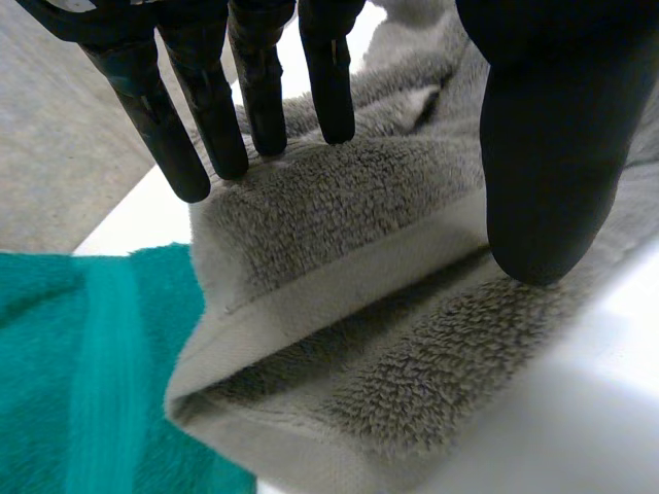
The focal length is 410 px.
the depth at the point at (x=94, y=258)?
282 millimetres

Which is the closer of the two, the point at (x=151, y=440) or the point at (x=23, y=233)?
The point at (x=151, y=440)

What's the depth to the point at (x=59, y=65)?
546 millimetres

